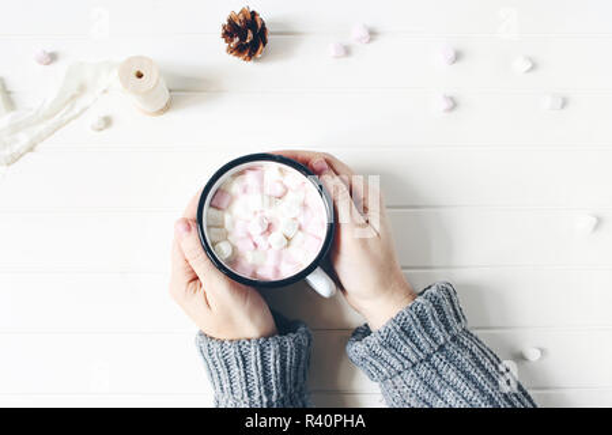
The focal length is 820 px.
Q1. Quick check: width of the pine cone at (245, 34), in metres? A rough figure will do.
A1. Something like 0.04 metres.

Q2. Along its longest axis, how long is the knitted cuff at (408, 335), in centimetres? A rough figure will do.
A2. I make the knitted cuff at (408, 335) about 9 centimetres.

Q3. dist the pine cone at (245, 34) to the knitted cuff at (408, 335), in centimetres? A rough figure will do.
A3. roughly 27 centimetres

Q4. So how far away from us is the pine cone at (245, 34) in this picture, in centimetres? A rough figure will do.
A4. 66 centimetres, roughly.

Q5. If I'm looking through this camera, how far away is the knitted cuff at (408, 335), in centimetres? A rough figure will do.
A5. 62 centimetres.

